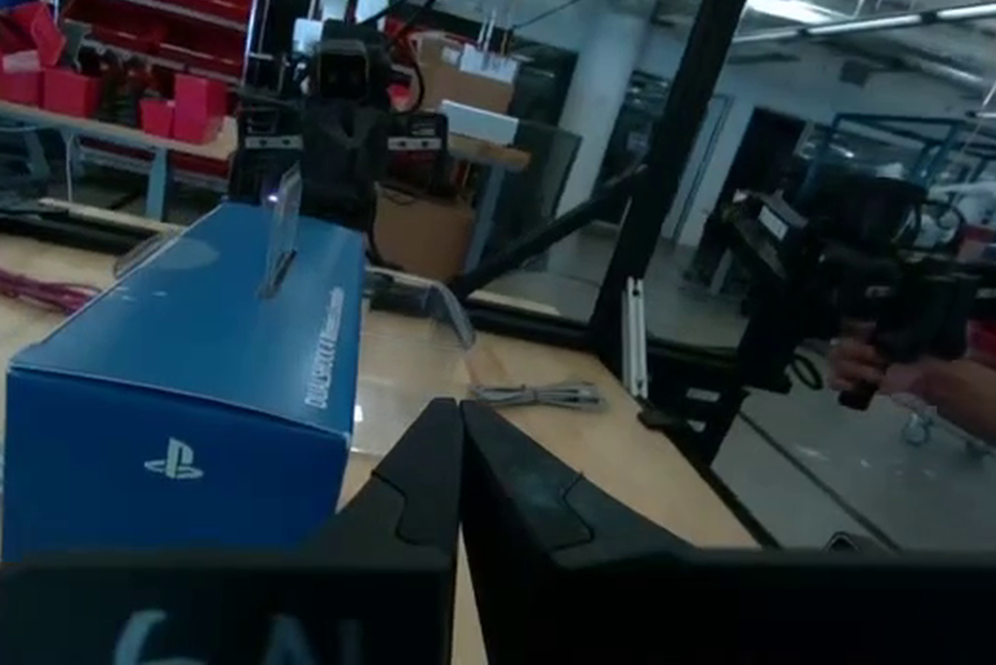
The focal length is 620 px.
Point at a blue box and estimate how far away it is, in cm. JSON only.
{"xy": [181, 395], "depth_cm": 11.9}
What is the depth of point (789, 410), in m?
3.508
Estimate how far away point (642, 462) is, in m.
0.557
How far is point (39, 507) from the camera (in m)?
0.121
